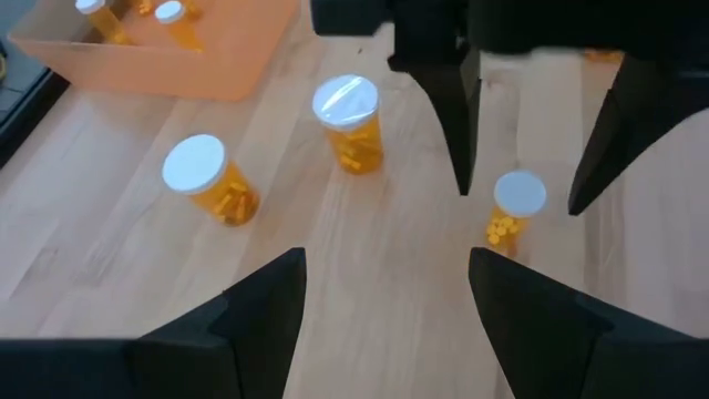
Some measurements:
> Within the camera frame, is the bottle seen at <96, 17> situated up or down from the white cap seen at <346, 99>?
Up
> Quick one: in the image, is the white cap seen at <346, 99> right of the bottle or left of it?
Right
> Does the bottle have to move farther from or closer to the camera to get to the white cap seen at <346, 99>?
Closer
